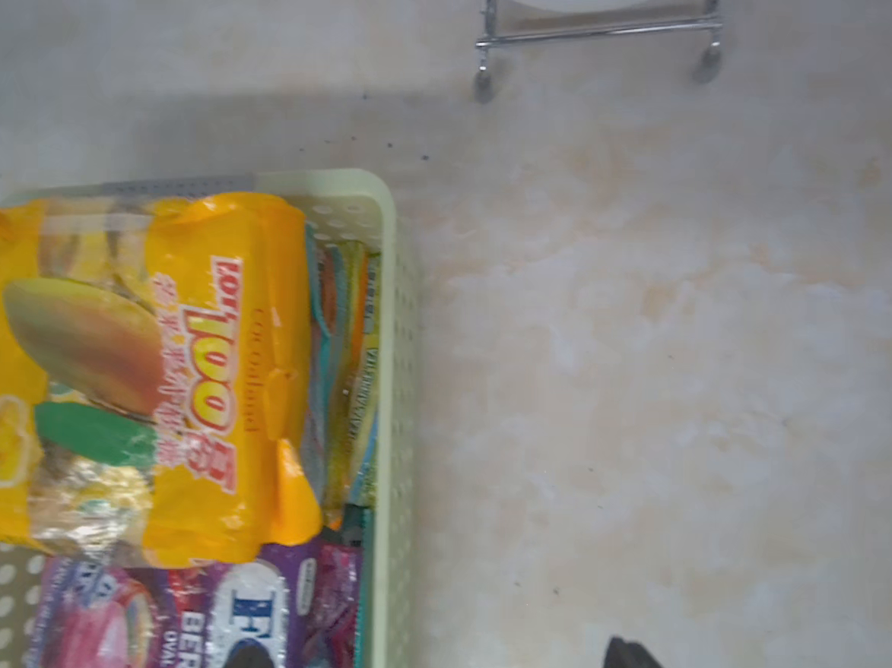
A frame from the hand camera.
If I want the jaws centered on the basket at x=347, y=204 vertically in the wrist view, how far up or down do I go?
Up 4.5 centimetres
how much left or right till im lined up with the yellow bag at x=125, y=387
Left 12.7 centimetres
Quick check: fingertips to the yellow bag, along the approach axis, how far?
11.3 centimetres
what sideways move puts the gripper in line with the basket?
Left 4.4 centimetres
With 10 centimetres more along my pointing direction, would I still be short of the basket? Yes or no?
Yes
